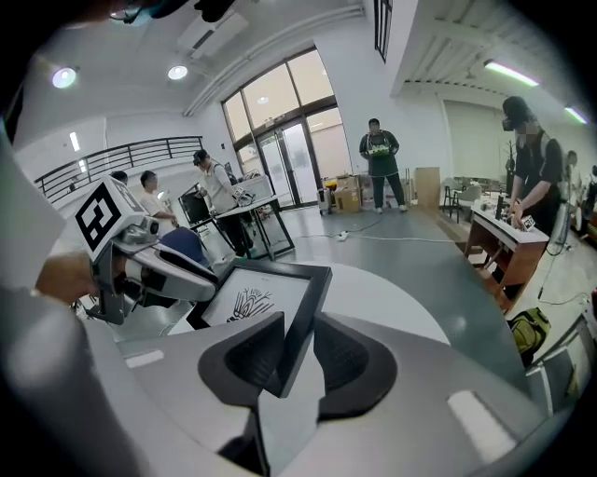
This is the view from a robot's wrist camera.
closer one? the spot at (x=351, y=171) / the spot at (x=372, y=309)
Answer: the spot at (x=372, y=309)
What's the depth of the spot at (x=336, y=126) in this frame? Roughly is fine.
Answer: about 2.9 m
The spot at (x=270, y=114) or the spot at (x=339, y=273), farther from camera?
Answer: the spot at (x=270, y=114)
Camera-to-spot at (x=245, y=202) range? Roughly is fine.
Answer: about 1.6 m
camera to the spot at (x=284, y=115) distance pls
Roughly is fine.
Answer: about 3.1 m
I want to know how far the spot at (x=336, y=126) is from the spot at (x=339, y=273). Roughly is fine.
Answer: about 4.1 m
